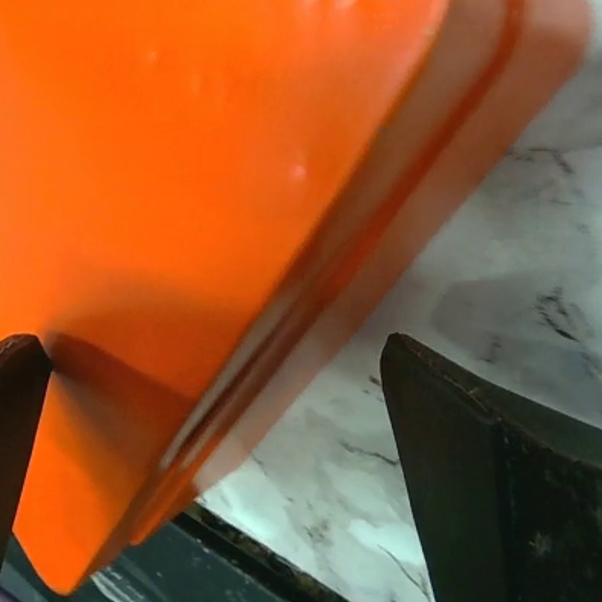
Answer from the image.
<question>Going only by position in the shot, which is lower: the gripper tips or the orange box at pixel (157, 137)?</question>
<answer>the gripper tips</answer>
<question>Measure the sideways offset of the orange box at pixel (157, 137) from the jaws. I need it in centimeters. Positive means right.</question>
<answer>-0.8</answer>
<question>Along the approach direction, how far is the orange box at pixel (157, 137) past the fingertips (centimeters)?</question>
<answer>0.9</answer>
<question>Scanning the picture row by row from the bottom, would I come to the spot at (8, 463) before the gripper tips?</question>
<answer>yes</answer>
